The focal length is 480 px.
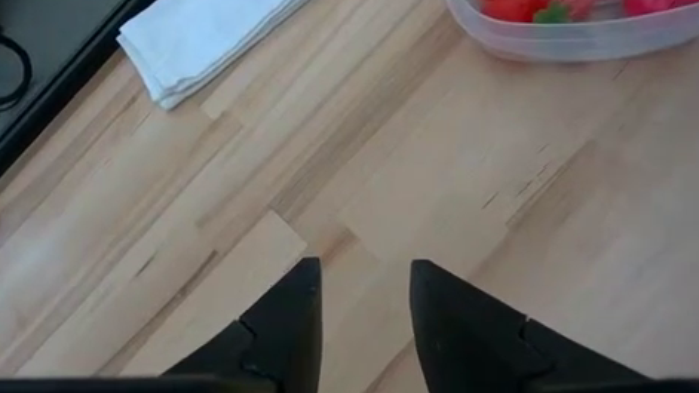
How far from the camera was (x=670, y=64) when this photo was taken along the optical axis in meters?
0.300

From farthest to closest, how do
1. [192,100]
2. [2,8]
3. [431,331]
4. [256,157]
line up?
[2,8]
[192,100]
[256,157]
[431,331]

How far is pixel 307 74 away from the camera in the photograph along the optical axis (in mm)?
375

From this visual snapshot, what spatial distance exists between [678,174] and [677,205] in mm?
19

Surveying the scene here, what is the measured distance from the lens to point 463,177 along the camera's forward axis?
0.312 m

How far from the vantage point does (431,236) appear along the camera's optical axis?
30.5cm

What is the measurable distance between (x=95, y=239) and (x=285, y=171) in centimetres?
17.2

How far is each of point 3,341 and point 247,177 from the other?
0.244 metres

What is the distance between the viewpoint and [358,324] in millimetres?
300

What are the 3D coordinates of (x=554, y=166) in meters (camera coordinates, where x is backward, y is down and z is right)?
(-0.298, -0.018, 0.124)

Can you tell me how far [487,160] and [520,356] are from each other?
0.259 metres

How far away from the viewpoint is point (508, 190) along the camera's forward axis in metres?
0.301

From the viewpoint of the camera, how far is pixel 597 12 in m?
0.314

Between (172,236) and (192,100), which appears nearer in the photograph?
(172,236)

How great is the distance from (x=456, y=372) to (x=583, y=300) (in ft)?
0.726

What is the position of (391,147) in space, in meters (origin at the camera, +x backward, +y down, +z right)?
(-0.334, -0.034, 0.028)

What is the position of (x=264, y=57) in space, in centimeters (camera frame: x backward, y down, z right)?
(-39.4, -11.5, -7.0)

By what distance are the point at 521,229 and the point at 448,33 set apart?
0.153 metres

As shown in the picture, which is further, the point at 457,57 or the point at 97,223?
the point at 97,223

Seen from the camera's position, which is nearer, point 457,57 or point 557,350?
point 557,350

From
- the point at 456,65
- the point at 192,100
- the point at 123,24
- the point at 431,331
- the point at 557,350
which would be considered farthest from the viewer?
the point at 123,24

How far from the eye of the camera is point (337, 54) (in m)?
0.374

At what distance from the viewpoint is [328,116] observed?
0.357m
